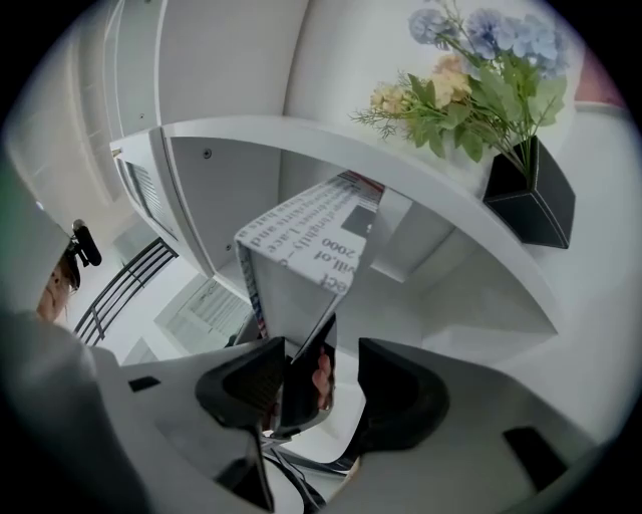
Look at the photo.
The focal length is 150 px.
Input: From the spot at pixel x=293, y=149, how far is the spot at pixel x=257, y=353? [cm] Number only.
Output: 10.8
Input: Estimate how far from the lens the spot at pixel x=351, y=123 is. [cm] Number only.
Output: 18.4
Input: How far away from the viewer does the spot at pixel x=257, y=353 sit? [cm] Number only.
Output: 6.3
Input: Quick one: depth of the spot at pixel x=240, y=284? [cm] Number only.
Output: 26.0
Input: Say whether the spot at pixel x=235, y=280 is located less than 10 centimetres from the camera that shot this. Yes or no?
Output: No.
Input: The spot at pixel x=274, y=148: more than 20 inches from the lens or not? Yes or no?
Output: No.
